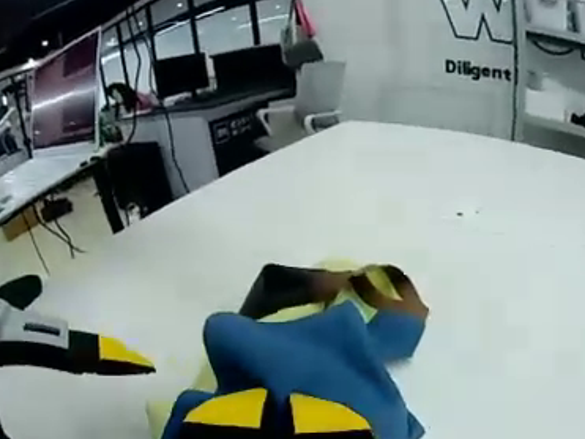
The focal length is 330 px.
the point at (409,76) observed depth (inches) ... 93
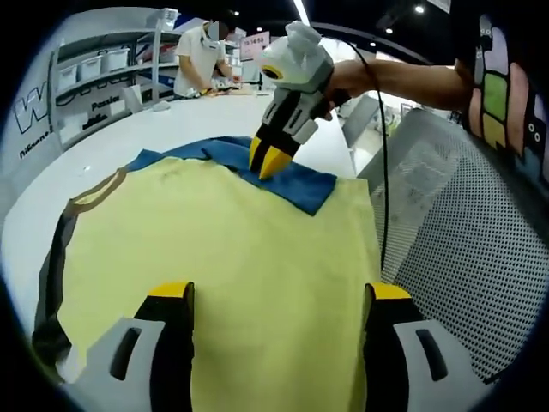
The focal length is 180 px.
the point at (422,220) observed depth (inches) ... 6
